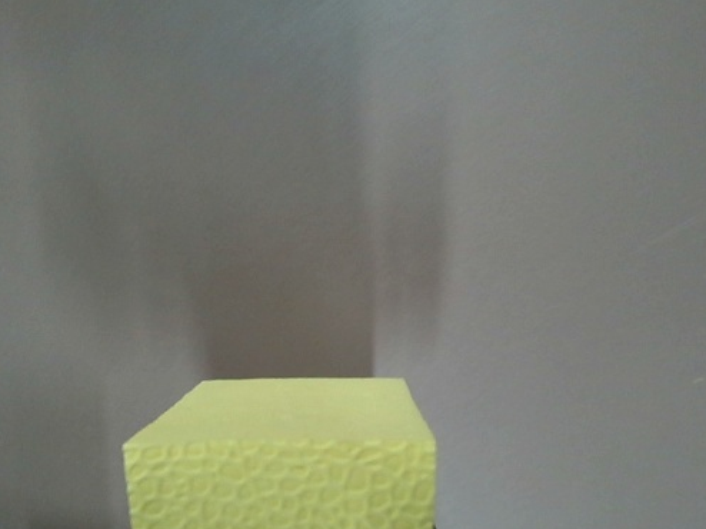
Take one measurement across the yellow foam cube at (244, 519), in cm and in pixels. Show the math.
Physical size ≈ 5.8 cm
Edge pixels: (132, 519), (432, 519)
Size in pixels = 432 − 132 = 300 px
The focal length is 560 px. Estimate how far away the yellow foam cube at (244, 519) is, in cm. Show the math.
Distance = focal length × physical size ÷ size in pixels = 560 × 5.8 ÷ 300 = 10.8 cm
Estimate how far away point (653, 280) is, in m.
0.21
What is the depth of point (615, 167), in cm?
20.1
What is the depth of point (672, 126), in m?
0.20
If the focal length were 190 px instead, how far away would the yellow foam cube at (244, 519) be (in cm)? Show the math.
Distance = focal length × physical size ÷ size in pixels = 190 × 5.8 ÷ 300 = 3.7 cm
